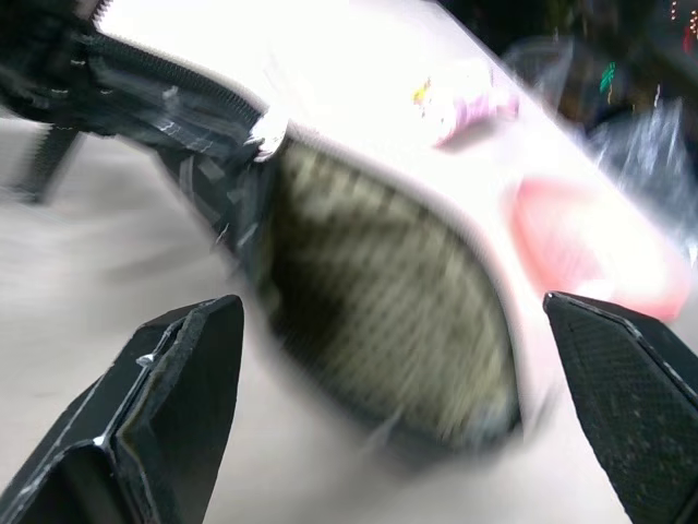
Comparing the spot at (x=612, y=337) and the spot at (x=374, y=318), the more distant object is the spot at (x=374, y=318).
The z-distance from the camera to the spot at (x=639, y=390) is 6.9 centimeters.
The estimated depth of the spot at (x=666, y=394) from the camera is 6.2 centimeters.
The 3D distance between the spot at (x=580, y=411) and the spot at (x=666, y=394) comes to 2.8 centimeters.
